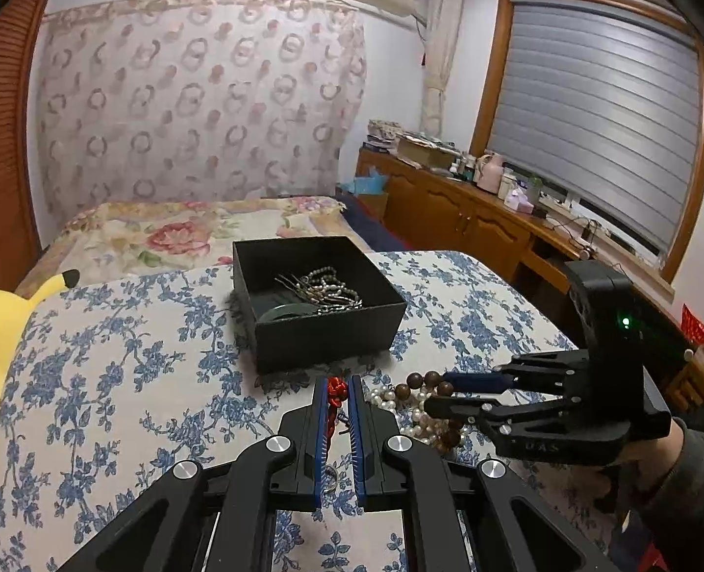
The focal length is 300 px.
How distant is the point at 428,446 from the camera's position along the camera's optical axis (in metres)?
0.075

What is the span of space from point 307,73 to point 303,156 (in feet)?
2.099

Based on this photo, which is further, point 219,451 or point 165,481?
point 219,451

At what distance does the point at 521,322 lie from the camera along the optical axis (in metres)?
0.377

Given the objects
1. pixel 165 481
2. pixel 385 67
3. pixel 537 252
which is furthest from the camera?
pixel 385 67

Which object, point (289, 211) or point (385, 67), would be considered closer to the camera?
point (289, 211)

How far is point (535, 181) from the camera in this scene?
1412 millimetres

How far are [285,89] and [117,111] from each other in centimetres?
113.4

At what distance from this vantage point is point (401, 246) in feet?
3.976

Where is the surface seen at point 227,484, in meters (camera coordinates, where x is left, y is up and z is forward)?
(0.031, -0.050, 0.060)

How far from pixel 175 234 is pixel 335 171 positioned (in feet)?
4.893

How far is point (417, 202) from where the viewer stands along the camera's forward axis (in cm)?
180.4

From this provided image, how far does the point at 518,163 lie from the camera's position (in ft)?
5.287

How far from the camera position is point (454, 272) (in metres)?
0.460

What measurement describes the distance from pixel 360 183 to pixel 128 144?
1570 mm

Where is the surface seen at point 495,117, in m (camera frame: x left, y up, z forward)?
(-0.991, 1.174, 1.670)

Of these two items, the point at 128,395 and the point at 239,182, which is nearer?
the point at 128,395

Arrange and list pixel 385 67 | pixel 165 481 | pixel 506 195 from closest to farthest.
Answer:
pixel 165 481
pixel 506 195
pixel 385 67

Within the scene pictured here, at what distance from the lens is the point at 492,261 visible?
139.6cm

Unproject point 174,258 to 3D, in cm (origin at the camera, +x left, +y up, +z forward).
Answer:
(56.3, 9.9, 84.1)

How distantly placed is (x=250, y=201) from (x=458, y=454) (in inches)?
54.32

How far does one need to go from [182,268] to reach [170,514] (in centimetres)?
89.4

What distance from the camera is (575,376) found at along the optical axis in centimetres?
16.4
